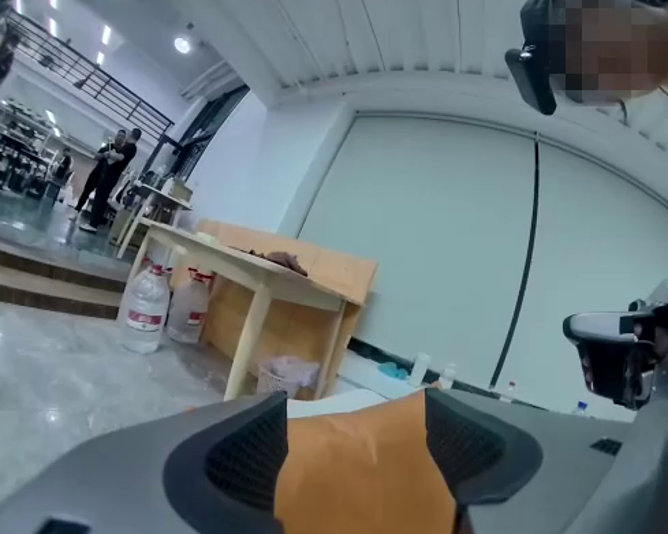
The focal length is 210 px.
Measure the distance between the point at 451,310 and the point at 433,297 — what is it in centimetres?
14.4

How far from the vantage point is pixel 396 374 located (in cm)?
109.1

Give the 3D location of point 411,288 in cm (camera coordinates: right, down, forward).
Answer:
(51.1, 13.9, 129.6)

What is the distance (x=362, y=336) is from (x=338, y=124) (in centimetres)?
194.4

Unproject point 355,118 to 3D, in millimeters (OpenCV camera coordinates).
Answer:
(196, -1604, 2005)

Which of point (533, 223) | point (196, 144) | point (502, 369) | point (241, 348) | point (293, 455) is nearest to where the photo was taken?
point (293, 455)

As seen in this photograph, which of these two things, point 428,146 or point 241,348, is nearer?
point 241,348

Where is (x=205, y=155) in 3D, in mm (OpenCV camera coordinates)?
(-2002, -1764, 2861)

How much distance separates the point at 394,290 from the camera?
134.4cm

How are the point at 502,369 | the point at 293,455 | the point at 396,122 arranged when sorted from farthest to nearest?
the point at 396,122 → the point at 502,369 → the point at 293,455

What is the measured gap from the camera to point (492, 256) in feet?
3.713

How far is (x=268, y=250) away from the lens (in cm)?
156.0

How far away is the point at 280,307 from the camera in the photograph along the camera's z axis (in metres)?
1.352

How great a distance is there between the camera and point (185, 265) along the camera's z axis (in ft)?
6.335

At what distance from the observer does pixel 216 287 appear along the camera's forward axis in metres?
1.659

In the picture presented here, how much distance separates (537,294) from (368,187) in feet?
4.837

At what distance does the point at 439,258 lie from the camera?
127.6 centimetres

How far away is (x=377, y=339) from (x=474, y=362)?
0.641m

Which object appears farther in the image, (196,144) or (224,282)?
(196,144)

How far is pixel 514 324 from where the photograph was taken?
3.156 ft

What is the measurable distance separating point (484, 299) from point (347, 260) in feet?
2.967

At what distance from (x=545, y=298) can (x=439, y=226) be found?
0.870 m

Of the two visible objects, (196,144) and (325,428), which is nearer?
(325,428)
